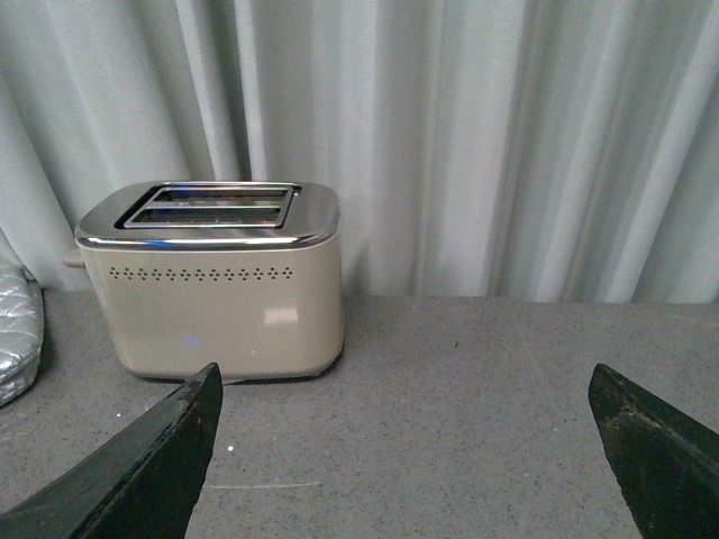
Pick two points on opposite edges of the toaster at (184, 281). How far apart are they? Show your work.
Actual span ≈ 23.7 cm
Edges: (91, 281), (340, 281)
Span in the image = 340 - 91 = 249 px
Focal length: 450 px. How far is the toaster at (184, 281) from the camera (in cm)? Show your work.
Depth = focal length × actual span / span in the image = 450 × 23.7 / 249 = 42.8 cm
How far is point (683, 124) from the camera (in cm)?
50.3
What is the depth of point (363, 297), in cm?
64.4
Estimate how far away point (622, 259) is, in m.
0.609
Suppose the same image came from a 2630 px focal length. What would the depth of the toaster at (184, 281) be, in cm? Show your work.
Depth = focal length × actual span / span in the image = 2630 × 23.7 / 249 = 250.3 cm
